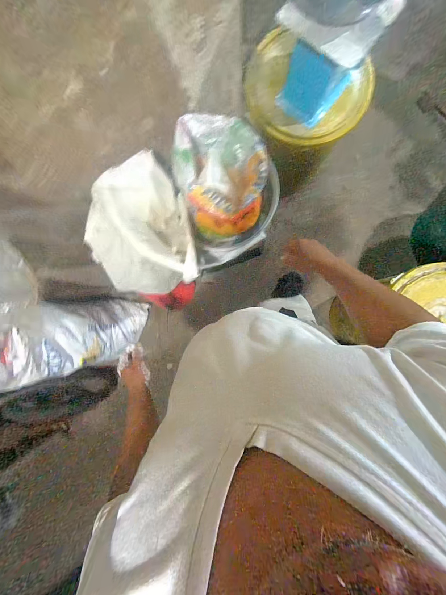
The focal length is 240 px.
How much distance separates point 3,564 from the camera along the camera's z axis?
3.711ft

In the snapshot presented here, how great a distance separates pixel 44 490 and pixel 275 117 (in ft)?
6.455

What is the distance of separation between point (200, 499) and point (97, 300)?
109.6cm

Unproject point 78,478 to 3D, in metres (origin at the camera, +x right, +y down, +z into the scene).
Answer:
(-0.735, 0.922, 1.203)

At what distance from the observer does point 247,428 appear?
20.1 cm

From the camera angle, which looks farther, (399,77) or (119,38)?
(399,77)

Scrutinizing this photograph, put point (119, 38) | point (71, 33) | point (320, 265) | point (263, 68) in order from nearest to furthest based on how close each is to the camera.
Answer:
point (71, 33), point (119, 38), point (263, 68), point (320, 265)

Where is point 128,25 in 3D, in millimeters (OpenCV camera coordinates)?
(-193, -554, 479)

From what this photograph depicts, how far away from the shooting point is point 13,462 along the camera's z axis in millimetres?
1079

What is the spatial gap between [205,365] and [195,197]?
0.478 m

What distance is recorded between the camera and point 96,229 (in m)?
0.674

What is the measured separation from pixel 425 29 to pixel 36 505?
3.358m

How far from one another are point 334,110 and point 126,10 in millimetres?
729

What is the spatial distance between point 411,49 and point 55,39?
83.06 inches

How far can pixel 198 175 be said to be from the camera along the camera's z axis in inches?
27.72

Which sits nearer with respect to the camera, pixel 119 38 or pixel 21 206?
pixel 119 38

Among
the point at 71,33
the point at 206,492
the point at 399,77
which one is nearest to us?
the point at 206,492

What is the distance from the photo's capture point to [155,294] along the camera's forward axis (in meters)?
1.103

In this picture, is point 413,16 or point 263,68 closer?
point 263,68

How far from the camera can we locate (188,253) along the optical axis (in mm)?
664

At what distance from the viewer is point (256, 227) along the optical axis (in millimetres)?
944

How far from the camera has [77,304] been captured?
0.977 m

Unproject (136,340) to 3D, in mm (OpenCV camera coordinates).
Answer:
(-489, 243, 1334)
